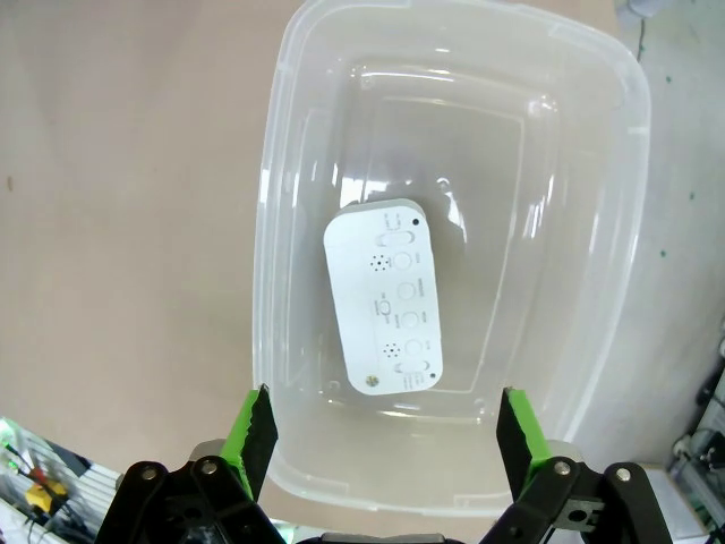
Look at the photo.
Question: What width must the gripper clear to close on the object @ (393,299) in cm? A rough figure will do. Format: JSON
Answer: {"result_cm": 7}

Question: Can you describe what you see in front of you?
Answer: A clear plastic container sits on a pale tan surface, with a white rounded rectangular device with buttons and small holes lying inside it. My black and green gripper jaws are at the bottom of the view. Some cables and other equipment are partly visible in the lower corners.

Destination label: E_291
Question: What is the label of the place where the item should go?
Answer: The item should go to the place labelled E_291.

Question: In the real world, how long is the object @ (393,299) in cm? A rough figure will do. Format: JSON
Answer: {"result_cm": 14}

Question: Guess how far the tub @ (284,227) is from the lens. Measure in cm. A rough figure will do. Format: JSON
Answer: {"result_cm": 23}

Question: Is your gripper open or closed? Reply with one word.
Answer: Open

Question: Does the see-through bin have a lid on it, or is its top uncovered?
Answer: Its top is uncovered.

